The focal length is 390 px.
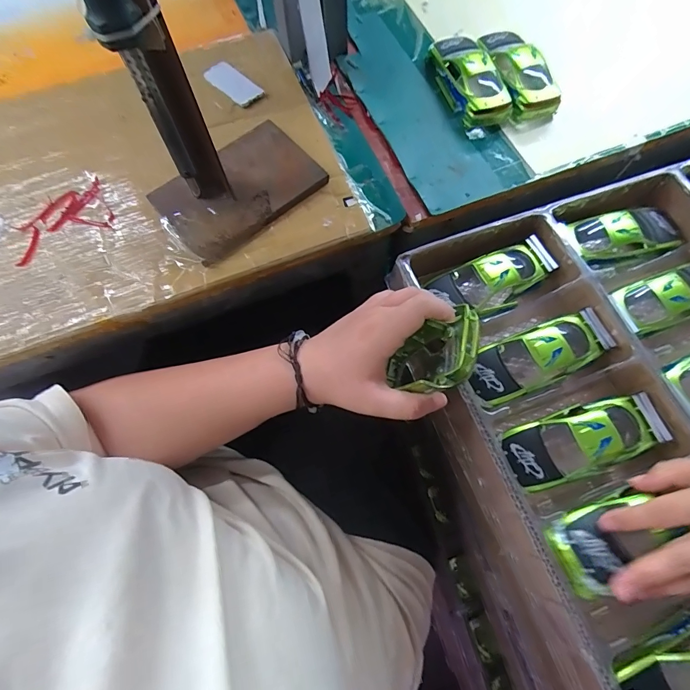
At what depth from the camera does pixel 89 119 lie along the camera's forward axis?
442 mm

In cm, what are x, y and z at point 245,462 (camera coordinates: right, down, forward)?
(-10.9, 12.9, 42.7)

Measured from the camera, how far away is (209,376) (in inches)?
13.82

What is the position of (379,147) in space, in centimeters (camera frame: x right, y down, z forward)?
(3.7, -21.3, 41.7)

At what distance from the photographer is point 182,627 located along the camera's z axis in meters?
0.202

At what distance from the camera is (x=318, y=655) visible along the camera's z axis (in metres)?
0.241

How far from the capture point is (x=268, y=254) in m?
0.371

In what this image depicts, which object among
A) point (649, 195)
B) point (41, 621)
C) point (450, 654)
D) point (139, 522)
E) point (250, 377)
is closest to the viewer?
point (41, 621)

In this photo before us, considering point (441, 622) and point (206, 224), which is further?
point (441, 622)

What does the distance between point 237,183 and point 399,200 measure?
0.164 metres

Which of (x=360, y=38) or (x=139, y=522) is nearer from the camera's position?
(x=139, y=522)

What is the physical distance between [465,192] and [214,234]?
0.251m

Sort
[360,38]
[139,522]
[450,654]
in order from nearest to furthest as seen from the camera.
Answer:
1. [139,522]
2. [360,38]
3. [450,654]

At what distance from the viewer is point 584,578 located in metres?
0.265

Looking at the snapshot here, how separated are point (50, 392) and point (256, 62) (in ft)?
1.431

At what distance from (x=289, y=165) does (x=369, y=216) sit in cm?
9.6

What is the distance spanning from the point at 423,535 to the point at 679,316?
369 mm

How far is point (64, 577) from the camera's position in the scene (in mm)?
201

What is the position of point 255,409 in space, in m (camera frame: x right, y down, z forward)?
(-0.079, 0.056, 0.341)

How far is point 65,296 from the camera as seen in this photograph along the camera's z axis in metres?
0.360

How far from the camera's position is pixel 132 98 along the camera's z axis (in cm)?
45.9

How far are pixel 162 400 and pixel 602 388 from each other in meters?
0.399

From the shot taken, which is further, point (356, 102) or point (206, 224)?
point (356, 102)
